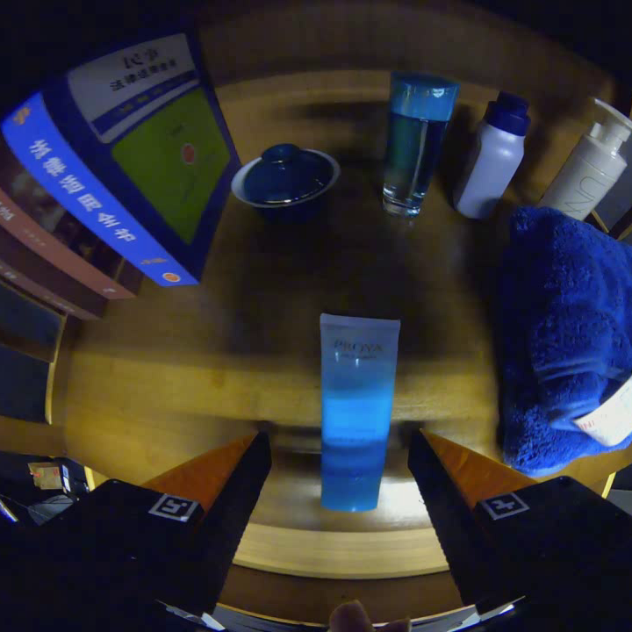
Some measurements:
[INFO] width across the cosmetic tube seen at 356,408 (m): 0.037
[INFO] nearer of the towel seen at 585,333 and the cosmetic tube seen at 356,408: towel
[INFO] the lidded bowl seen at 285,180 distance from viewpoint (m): 0.161
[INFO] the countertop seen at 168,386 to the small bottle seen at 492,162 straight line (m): 0.279
